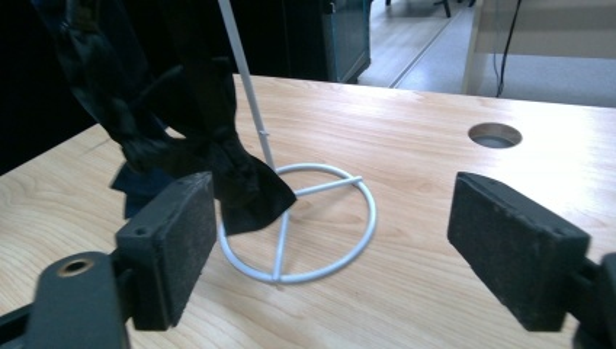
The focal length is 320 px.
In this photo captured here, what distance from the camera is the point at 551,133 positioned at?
0.32 m

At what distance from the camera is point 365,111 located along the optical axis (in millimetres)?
404

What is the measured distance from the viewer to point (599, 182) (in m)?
0.26

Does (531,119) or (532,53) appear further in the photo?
(532,53)

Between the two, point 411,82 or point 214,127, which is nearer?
point 214,127

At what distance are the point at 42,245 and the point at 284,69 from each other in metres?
1.25

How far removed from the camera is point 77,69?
13.9 centimetres

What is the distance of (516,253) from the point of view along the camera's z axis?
7.1cm

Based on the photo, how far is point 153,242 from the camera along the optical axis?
63 mm

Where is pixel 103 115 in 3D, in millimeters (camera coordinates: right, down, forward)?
(-97, -28, 150)

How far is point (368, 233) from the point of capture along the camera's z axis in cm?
24.7

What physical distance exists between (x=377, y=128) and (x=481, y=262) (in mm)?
298

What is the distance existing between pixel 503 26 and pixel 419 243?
1.30 meters

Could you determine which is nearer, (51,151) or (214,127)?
(214,127)

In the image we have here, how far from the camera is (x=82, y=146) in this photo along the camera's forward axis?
452mm

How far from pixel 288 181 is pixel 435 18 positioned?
3.10 metres

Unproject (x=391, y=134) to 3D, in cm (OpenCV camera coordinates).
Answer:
(9.5, -4.4, 35.5)

